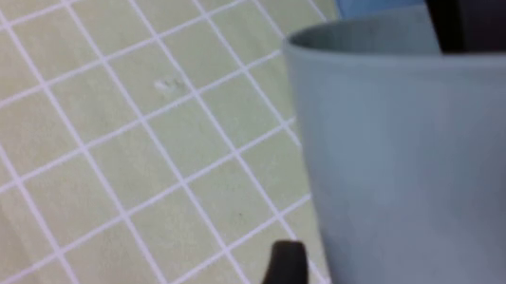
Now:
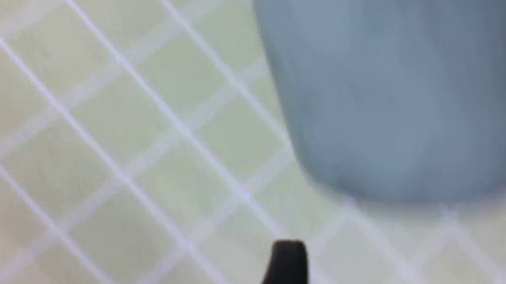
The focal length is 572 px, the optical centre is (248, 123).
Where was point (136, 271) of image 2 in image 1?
out of view
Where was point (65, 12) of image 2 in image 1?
[181, 203]
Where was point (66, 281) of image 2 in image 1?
out of view
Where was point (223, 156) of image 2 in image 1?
out of view
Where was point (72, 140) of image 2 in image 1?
out of view
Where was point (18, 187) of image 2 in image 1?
out of view
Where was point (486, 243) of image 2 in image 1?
out of view
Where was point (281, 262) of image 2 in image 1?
on the gripper
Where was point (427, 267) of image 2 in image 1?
out of view
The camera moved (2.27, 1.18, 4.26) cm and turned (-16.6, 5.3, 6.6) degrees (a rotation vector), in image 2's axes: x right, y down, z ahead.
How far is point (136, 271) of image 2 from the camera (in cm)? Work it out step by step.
Same point in image 1: out of view, so can't triangulate
Depth by eye ~ 28.1 cm
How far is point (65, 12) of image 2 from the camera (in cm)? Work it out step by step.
Same point in image 1: (181, 203)
Lens distortion: small
With the camera's turn undone = (181, 203) rotated by (16.6, -5.3, -6.6) degrees = (127, 47)
Shift in x = 127 - 65 = 62 px
Pixels from centre = 127 - 248 = -121 px
Depth = (focal length * move right - pixels from centre * move ahead) / shift = (572 * 2.27 - (-121) * 4.26) / 62 = (1298.44 - (-515.46)) / 62 = 1813.9 / 62 = 29.3 cm
